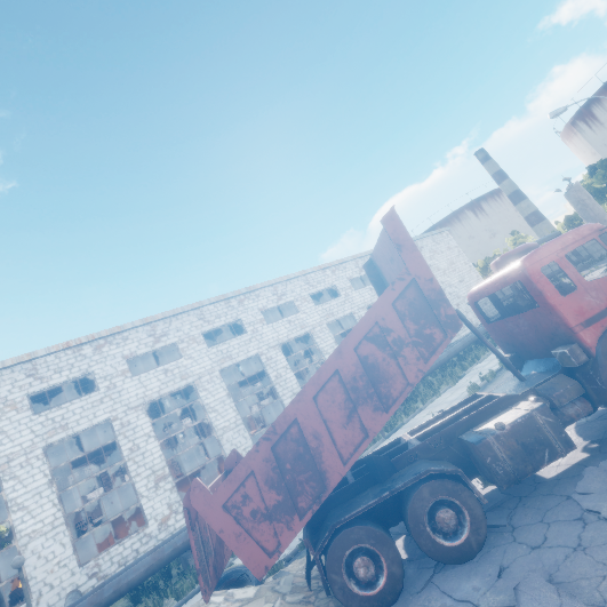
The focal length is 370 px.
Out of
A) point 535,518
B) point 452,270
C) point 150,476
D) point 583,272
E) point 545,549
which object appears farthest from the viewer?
point 583,272

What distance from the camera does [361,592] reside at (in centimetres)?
624

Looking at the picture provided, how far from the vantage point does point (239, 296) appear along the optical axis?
24.5 metres

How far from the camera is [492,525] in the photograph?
6.82 meters

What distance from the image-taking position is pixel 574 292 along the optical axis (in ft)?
23.1

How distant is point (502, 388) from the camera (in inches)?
333

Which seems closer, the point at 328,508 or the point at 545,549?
the point at 545,549

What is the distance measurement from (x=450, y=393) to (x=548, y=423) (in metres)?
13.2

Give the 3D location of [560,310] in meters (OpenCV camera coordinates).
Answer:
(4.64, 0.11, 6.99)

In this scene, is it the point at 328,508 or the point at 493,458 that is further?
the point at 328,508

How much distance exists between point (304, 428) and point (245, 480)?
1361mm

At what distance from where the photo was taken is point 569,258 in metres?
45.1

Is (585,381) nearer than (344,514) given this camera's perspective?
No

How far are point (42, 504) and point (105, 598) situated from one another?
232 inches

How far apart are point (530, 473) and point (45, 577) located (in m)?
17.9

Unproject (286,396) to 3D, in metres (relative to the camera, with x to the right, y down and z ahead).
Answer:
(-1.14, 5.69, 22.94)

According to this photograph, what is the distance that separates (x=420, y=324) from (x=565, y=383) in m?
2.93

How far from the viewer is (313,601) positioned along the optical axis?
724cm

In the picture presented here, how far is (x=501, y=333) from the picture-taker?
361 inches

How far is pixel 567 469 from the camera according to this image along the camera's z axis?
24.4 feet

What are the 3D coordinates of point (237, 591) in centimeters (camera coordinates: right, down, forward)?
(-139, 590, 778)

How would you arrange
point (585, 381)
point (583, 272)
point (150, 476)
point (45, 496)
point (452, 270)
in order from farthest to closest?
point (583, 272)
point (452, 270)
point (150, 476)
point (45, 496)
point (585, 381)

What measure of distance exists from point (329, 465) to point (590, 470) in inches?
180
